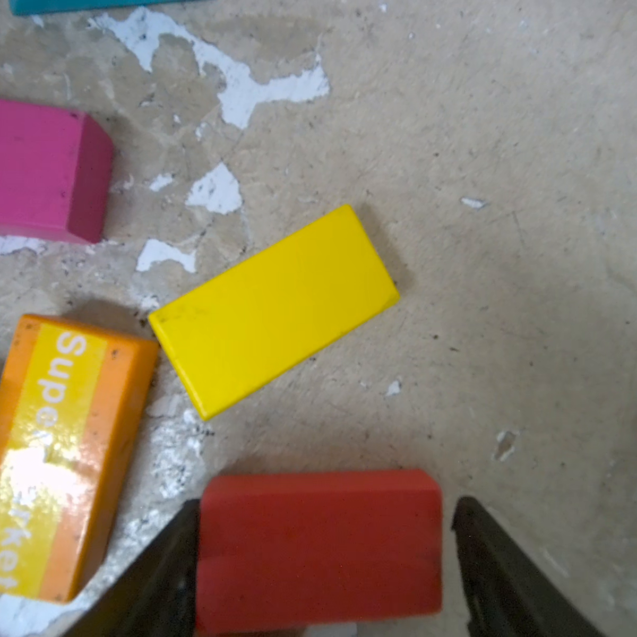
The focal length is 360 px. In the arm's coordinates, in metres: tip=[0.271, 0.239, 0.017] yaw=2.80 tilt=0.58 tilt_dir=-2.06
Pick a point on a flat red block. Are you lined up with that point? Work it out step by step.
Flat red block: at (320, 542)
Spot straight below the gripper: (325, 521)
Error right in the image ≈ -0.002 m
Error up in the image ≈ -0.001 m
Image right, in the arm's axes = (cos(yaw), sin(yaw)) = (cos(2.80), sin(2.80)) = (-0.942, 0.335)
Image up, in the arm's axes = (-sin(yaw), cos(yaw)) = (-0.335, -0.942)
Move = error right * image right + error up * image up = -0.002 * (-0.942, 0.335) + (-0.001) * (-0.335, -0.942) = (0.002, 0.000) m
Target = tip + move = (0.271, 0.239) + (0.002, 0.000) = (0.273, 0.239) m
Distance to move = sqrt(0.002^2 + 0.000^2) = 0.002 m
Lined up (within 0.02 m)? 0.002 < 0.02, so yes
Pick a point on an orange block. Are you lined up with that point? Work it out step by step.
Orange block: at (52, 457)
Spot straight below the gripper: (325, 521)
Error right in the image ≈ -0.064 m
Error up in the image ≈ 0.020 m
Image right, in the arm's axes = (cos(yaw), sin(yaw)) = (cos(2.80), sin(2.80)) = (-0.942, 0.335)
Image up, in the arm's axes = (-sin(yaw), cos(yaw)) = (-0.335, -0.942)
Move = error right * image right + error up * image up = -0.064 * (-0.942, 0.335) + 0.020 * (-0.335, -0.942) = (0.054, -0.040) m
Target = tip + move = (0.271, 0.239) + (0.054, -0.040) = (0.325, 0.199) m
Distance to move = sqrt(0.054^2 + (-0.040)^2) = 0.067 m
Lined up (within 0.02 m)? 0.067 >= 0.02, so no
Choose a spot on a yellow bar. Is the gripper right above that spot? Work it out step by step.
Yellow bar: at (273, 311)
Spot straight below the gripper: (325, 521)
Error right in the image ≈ -0.014 m
Error up in the image ≈ 0.051 m
Image right, in the arm's axes = (cos(yaw), sin(yaw)) = (cos(2.80), sin(2.80)) = (-0.942, 0.335)
Image up, in the arm's axes = (-sin(yaw), cos(yaw)) = (-0.335, -0.942)
Move = error right * image right + error up * image up = -0.014 * (-0.942, 0.335) + 0.051 * (-0.335, -0.942) = (-0.004, -0.053) m
Target = tip + move = (0.271, 0.239) + (-0.004, -0.053) = (0.267, 0.186) m
Distance to move = sqrt((-0.004)^2 + (-0.053)^2) = 0.053 m
Lined up (within 0.02 m)? 0.053 >= 0.02, so no
